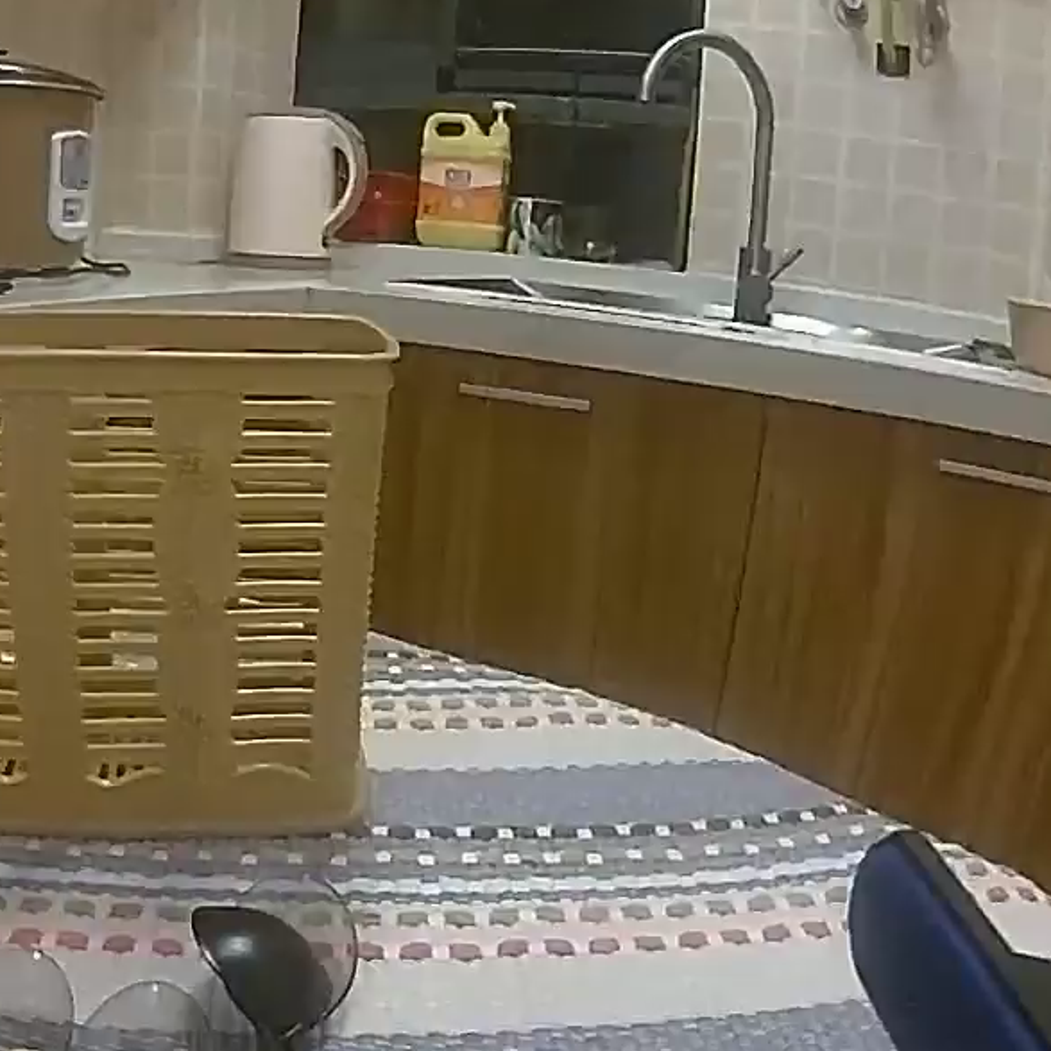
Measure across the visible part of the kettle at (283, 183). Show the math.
Real span ≈ 20.0 cm
Opposite edges: (233, 179), (365, 192)
Span in pixels = √((365 − 233)² + (192 − 179)²) = 133 px
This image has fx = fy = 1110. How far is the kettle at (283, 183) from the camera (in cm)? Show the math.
Depth = focal length × real span ÷ span in pixels = 1110 × 20.0 ÷ 133 = 166.9 cm
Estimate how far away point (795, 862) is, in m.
0.33
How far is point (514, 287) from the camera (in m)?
1.50
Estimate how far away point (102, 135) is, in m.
1.64
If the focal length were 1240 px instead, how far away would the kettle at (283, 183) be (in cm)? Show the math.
Depth = focal length × real span ÷ span in pixels = 1240 × 20.0 ÷ 133 = 186.5 cm
